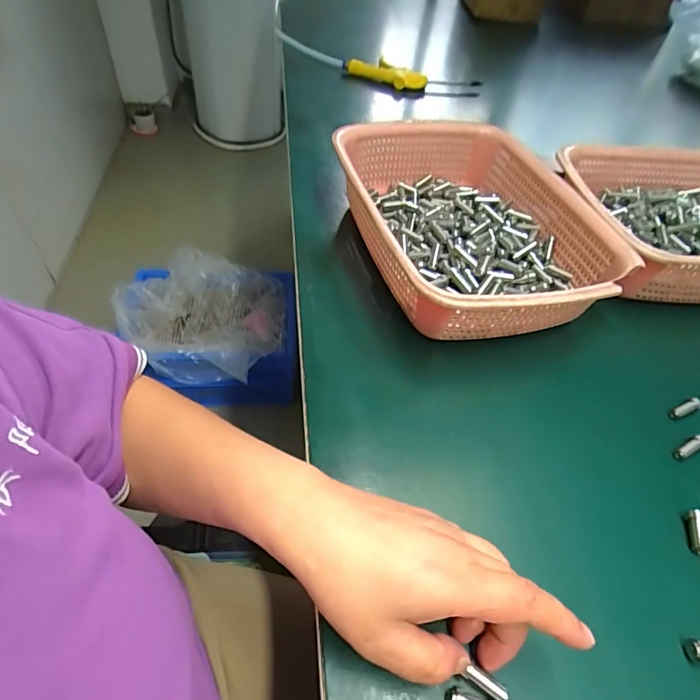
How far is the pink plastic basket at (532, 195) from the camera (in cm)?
45.6
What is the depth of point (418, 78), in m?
0.77
